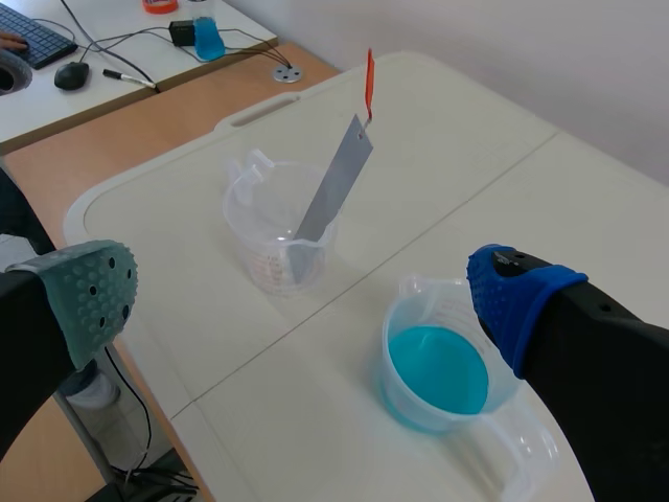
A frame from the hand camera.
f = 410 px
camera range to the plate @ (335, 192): 12.6 in
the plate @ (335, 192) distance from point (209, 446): 8.4 in
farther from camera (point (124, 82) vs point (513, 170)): Point (124, 82)
